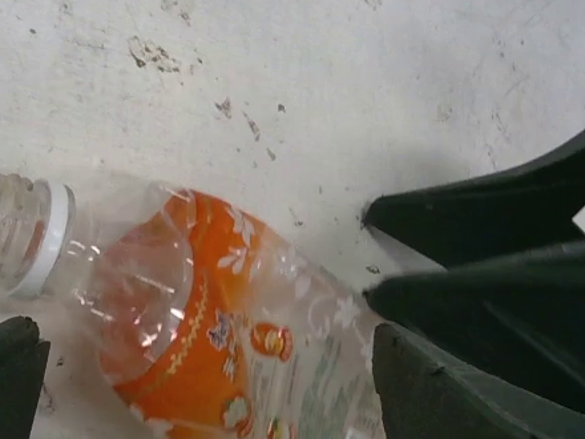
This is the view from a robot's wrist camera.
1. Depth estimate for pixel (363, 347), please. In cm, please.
20.9 cm
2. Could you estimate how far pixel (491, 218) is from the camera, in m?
0.279 m
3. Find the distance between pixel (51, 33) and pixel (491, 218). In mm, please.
204 mm
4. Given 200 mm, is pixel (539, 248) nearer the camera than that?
no
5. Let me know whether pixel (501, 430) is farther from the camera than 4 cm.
yes
